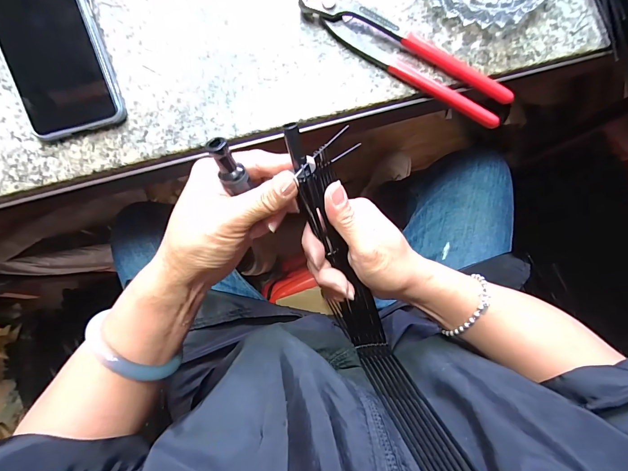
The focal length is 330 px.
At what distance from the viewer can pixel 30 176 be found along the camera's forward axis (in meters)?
0.29

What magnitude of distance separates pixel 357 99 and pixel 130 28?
0.675 ft

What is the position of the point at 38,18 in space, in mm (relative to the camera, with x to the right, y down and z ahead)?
(-213, -169, 277)

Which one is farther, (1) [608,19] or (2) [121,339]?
(1) [608,19]

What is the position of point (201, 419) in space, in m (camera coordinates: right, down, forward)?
(-0.078, 0.130, 0.232)

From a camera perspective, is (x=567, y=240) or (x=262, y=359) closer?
(x=262, y=359)

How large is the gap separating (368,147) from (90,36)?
76.1cm

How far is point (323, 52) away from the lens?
0.29 m

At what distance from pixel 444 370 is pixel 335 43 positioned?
291mm

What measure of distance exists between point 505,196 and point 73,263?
0.83 metres

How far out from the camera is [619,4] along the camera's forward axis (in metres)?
0.27

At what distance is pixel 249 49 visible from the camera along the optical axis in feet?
0.97

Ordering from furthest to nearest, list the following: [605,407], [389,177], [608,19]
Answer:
[389,177] > [608,19] > [605,407]

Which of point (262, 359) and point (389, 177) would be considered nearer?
point (262, 359)

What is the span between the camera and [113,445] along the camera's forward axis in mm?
241

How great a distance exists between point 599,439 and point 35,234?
2.907ft

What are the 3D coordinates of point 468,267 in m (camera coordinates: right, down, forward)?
(0.198, 0.041, 0.405)

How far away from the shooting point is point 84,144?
0.963 ft

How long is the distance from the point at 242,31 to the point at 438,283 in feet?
0.90

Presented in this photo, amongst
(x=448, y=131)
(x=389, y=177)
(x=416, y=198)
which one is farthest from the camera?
(x=448, y=131)

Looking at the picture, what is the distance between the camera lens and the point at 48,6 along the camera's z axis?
0.28 m

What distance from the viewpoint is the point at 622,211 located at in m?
0.86

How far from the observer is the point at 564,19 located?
11.52 inches
